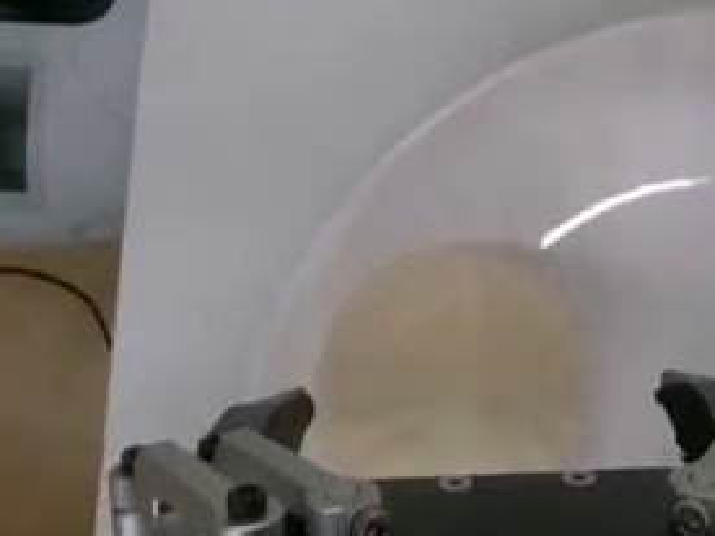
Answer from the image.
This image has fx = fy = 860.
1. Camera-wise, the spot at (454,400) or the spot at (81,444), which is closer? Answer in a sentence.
The spot at (454,400) is closest.
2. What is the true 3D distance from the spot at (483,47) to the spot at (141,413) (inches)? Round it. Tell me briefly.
About 6 inches, straight-line.
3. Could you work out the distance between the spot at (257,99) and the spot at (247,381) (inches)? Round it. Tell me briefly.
Roughly 4 inches.
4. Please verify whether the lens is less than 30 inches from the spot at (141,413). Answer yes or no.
yes
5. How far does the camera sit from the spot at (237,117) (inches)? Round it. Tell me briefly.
11 inches or so.
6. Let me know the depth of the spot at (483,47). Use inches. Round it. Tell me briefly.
Around 11 inches.
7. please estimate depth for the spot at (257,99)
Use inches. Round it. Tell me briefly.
11 inches.
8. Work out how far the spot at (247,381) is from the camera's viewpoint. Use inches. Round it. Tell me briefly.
Roughly 11 inches from the viewpoint.
